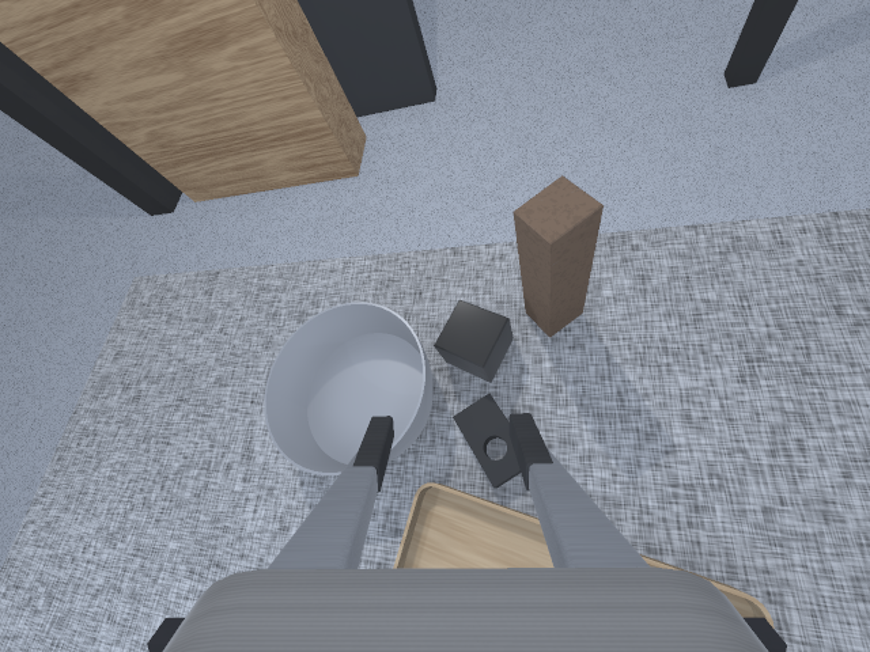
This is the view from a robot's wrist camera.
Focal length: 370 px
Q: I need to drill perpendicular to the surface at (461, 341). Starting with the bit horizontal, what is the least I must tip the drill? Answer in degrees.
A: 90°.
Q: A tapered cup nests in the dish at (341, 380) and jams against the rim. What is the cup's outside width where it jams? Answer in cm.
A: 14.1 centimetres.
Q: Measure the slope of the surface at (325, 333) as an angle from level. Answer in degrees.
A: 81°.
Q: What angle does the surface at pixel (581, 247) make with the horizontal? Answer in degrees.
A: 90°.
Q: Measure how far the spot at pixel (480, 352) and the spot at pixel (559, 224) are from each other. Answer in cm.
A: 12.0 centimetres.
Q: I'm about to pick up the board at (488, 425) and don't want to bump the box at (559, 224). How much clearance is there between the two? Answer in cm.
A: 7.4 centimetres.
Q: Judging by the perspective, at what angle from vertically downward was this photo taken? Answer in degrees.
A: 29°.
